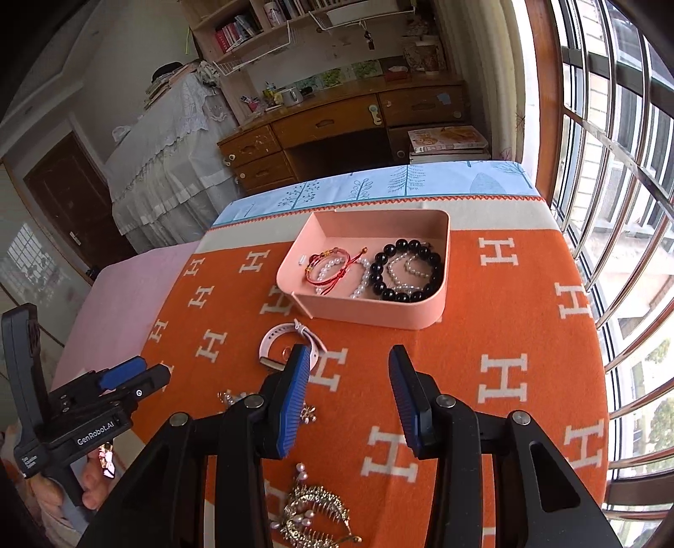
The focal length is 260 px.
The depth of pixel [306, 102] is 95.9cm.
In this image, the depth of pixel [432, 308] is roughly 21.8cm.
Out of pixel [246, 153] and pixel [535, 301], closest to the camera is pixel [535, 301].
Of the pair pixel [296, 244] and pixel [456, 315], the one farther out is pixel [296, 244].
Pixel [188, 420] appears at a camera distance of 6.1cm.
